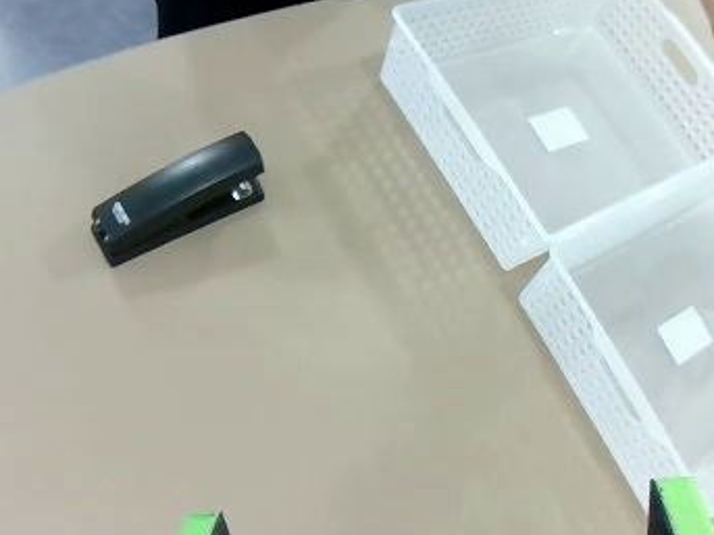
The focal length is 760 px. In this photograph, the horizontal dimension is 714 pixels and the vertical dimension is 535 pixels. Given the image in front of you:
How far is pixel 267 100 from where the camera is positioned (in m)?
0.57

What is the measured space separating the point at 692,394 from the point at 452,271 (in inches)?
8.81

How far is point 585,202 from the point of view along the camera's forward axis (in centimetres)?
61.4

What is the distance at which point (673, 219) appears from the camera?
2.087ft

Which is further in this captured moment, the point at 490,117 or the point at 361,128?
the point at 490,117

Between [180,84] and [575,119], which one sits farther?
[575,119]

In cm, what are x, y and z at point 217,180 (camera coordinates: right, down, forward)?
(-8.8, -5.6, 47.1)

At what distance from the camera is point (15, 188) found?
0.48 meters

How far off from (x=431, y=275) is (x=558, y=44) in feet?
0.98

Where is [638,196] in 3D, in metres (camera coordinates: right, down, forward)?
(0.207, -0.053, 0.530)

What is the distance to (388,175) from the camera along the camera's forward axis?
57.1 cm

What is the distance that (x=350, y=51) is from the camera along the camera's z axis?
0.61m

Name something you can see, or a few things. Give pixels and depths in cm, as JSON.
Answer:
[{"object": "stapler", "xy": [180, 198], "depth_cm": 46.4}]

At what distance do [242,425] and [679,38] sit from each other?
0.52 meters

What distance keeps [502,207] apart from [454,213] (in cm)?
5.6

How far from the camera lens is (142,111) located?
53.5cm

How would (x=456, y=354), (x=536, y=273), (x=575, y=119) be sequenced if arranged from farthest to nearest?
(x=575, y=119) → (x=536, y=273) → (x=456, y=354)

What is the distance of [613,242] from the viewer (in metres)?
0.58
